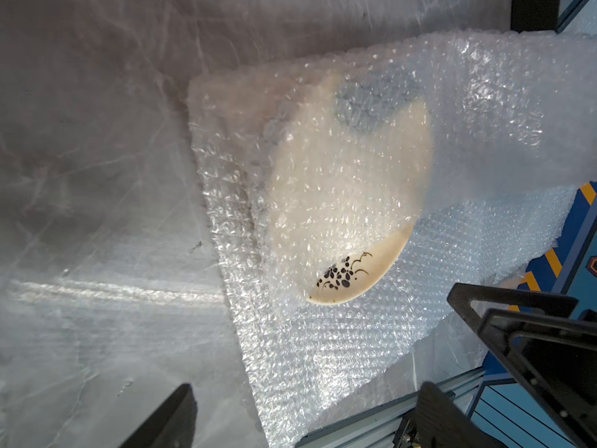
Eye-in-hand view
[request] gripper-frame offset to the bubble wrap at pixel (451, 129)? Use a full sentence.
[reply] Expressed in the hand's own frame, the displacement to the bubble wrap at pixel (451, 129) is 10.8 cm to the right, 5.9 cm up and 16.4 cm forward.
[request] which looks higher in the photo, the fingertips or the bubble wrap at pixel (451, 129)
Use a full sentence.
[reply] The bubble wrap at pixel (451, 129) is higher in the photo.
